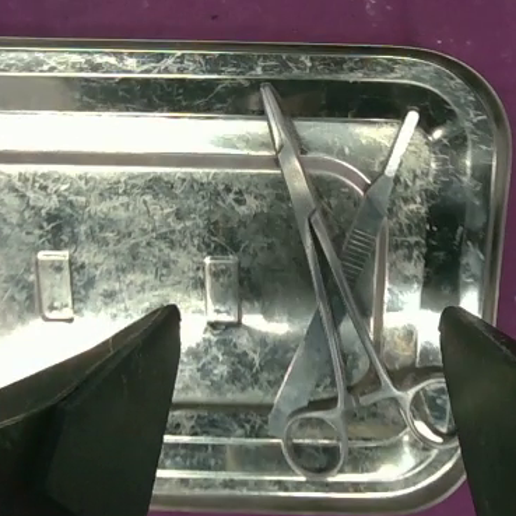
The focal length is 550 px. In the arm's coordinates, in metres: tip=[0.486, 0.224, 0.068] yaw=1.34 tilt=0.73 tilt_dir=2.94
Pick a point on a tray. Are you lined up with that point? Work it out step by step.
Tray: at (67, 204)
Where the gripper would land, going straight down: (314, 287)
Offset right in the image ≈ -0.084 m
Offset up in the image ≈ 0.030 m
Image right, in the arm's axes = (cos(yaw), sin(yaw)) = (cos(1.34), sin(1.34)) = (0.229, 0.973)
Image up, in the arm's axes = (-sin(yaw), cos(yaw)) = (-0.973, 0.229)
Move = offset right × image right + offset up × image up = -0.084 × (0.229, 0.973) + 0.030 × (-0.973, 0.229) = (-0.048, -0.075) m
Goal = tip + move = (0.486, 0.224) + (-0.048, -0.075) = (0.438, 0.149) m
Distance to move = √((-0.048)² + (-0.075)²) = 0.089 m
Lined up (within 0.02 m)? 0.089 ≥ 0.02, so no
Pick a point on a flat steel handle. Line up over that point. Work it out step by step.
Flat steel handle: at (381, 197)
Where the gripper would land, going straight down: (314, 287)
Offset right in the image ≈ 0.022 m
Offset up in the image ≈ 0.032 m
Image right, in the arm's axes = (cos(yaw), sin(yaw)) = (cos(1.34), sin(1.34)) = (0.229, 0.973)
Image up, in the arm's axes = (-sin(yaw), cos(yaw)) = (-0.973, 0.229)
Move = offset right × image right + offset up × image up = 0.022 × (0.229, 0.973) + 0.032 × (-0.973, 0.229) = (-0.026, 0.029) m
Goal = tip + move = (0.486, 0.224) + (-0.026, 0.029) = (0.460, 0.253) m
Distance to move = √((-0.026)² + 0.029²) = 0.039 m
Already lined up (within 0.02 m)? 0.039 ≥ 0.02, so no
